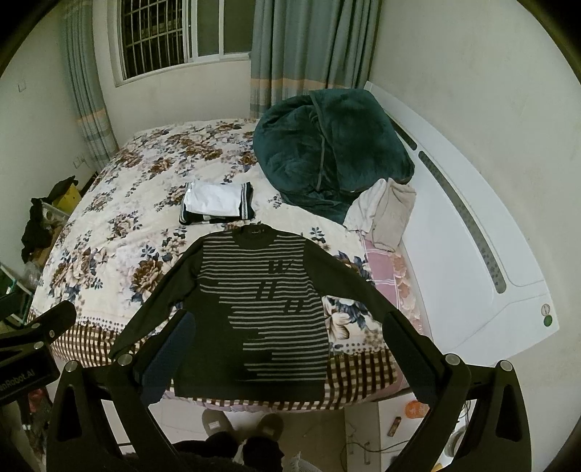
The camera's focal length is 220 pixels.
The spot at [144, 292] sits 64.7 cm from the camera.
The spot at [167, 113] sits 147.8 cm from the camera.
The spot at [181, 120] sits 156.1 cm from the camera.
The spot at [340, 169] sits 94.2 cm from the camera.
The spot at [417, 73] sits 75.6 cm from the camera.
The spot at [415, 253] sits 82.0 cm from the camera.
